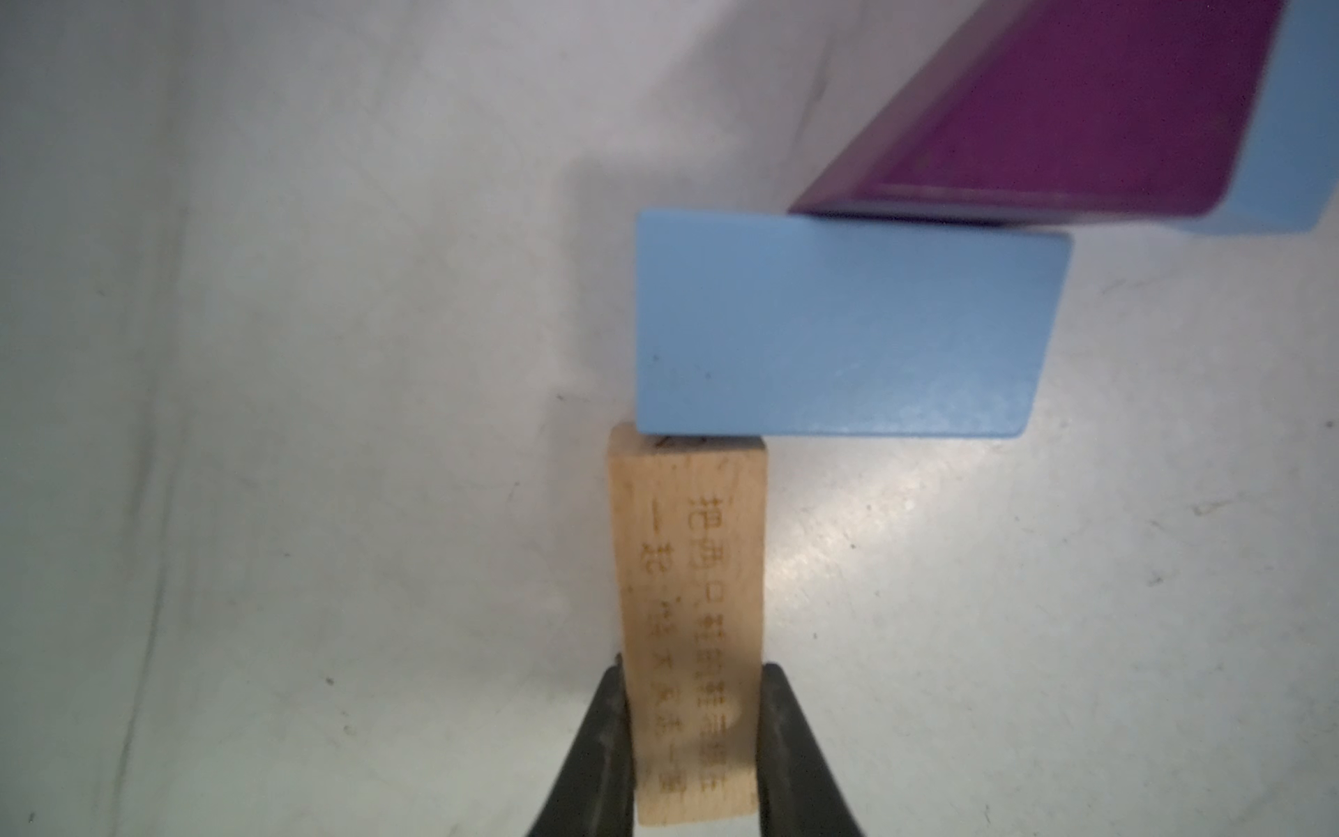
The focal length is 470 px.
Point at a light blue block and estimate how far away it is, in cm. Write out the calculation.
Position in the image: (816, 326)
Edges: (637, 321), (1049, 336)
Size in the image = √((1049 - 637)² + (336 - 321)²) = 412 px
Real size ≈ 5.5 cm
Depth = focal length · real size / size in the image = 470 · 5.5 / 412 = 6.3 cm
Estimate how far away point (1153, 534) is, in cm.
9.4
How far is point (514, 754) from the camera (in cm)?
10.1
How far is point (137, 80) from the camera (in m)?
0.060
